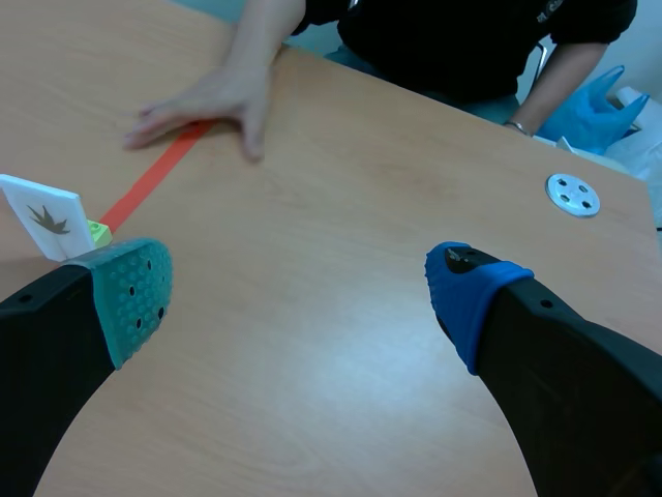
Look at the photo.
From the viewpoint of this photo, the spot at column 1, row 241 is 35 cm away.
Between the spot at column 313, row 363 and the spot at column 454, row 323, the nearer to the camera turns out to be the spot at column 454, row 323.
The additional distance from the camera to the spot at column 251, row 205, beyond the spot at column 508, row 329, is 34 cm.
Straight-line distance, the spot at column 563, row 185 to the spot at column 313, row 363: 43 cm.
